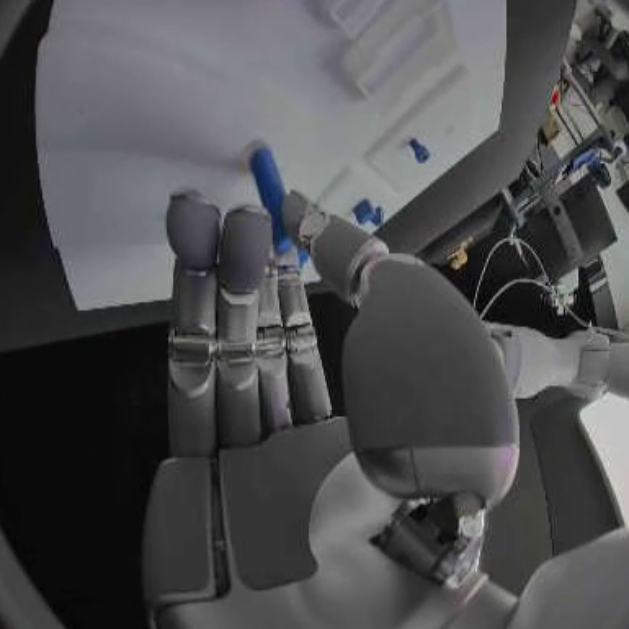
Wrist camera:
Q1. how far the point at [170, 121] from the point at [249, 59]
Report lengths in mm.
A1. 48 mm

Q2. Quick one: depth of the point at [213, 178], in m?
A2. 0.131 m

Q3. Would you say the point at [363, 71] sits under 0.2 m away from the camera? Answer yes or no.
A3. yes

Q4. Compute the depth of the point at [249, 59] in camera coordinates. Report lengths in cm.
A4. 7.6 cm

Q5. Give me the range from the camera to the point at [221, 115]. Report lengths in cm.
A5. 9.5 cm

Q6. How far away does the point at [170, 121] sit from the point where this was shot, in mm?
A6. 83 mm

